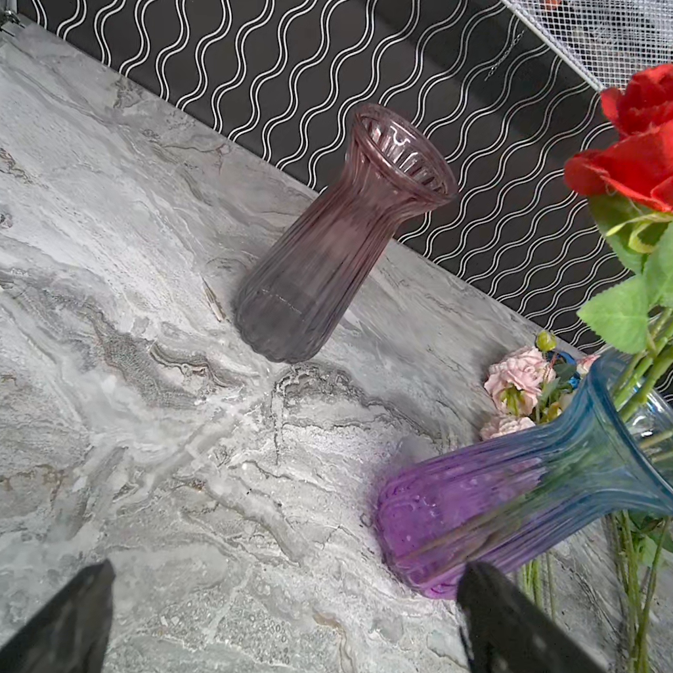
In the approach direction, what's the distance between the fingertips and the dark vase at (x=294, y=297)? 306 mm.
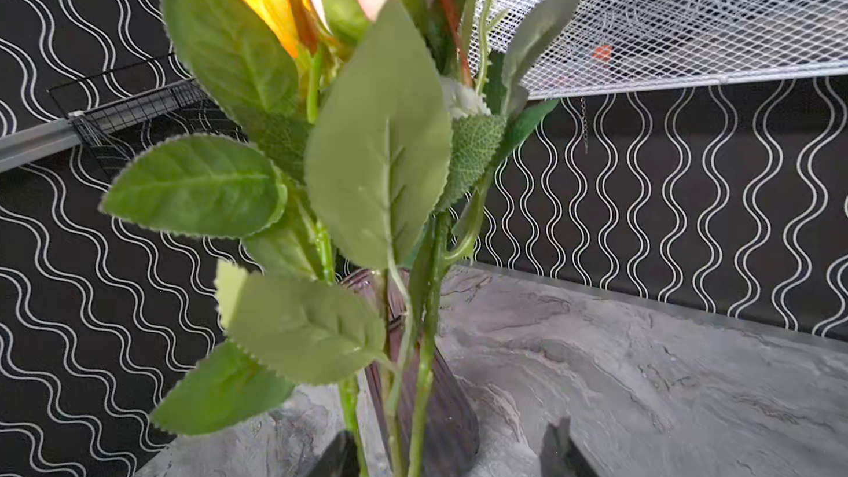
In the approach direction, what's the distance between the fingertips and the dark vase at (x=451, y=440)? 199 mm.
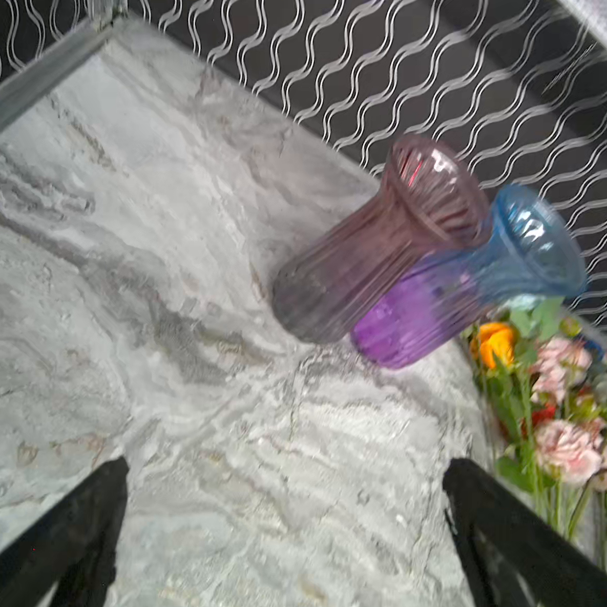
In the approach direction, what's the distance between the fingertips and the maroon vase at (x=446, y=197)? 221 mm.
